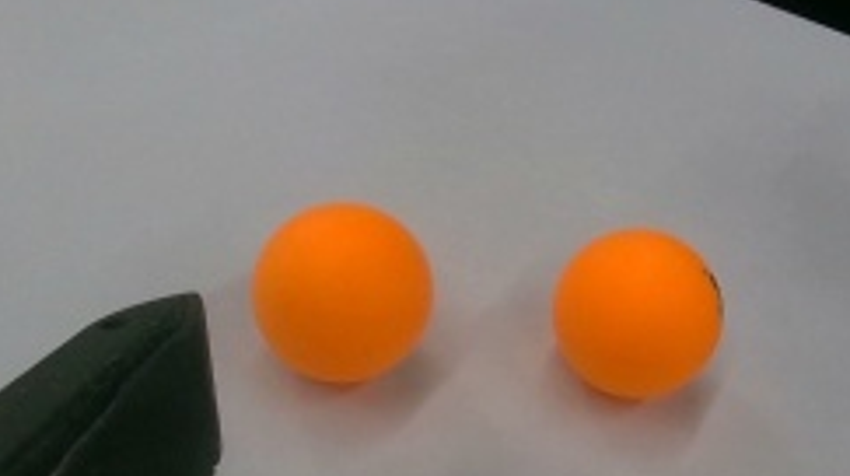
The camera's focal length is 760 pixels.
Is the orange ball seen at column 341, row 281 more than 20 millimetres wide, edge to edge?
yes
